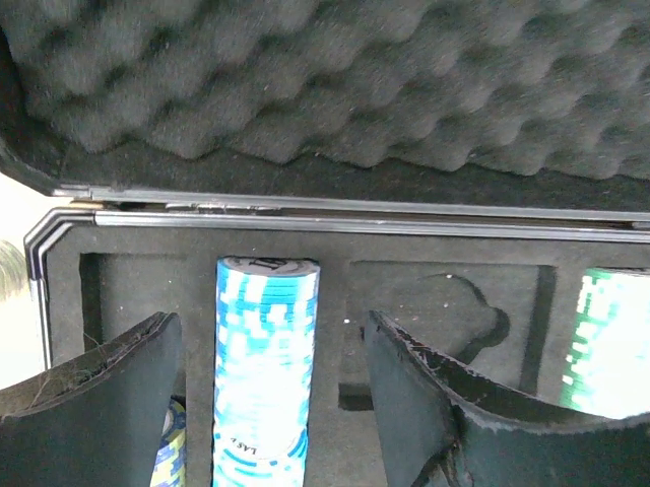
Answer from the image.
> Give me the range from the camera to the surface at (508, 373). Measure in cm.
21.1 cm.
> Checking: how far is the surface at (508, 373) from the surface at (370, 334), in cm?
10.6 cm.
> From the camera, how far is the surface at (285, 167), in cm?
16.4 cm.
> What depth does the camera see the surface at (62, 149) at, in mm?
144 mm.
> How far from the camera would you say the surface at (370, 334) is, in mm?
140 mm.
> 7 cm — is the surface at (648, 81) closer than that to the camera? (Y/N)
N.
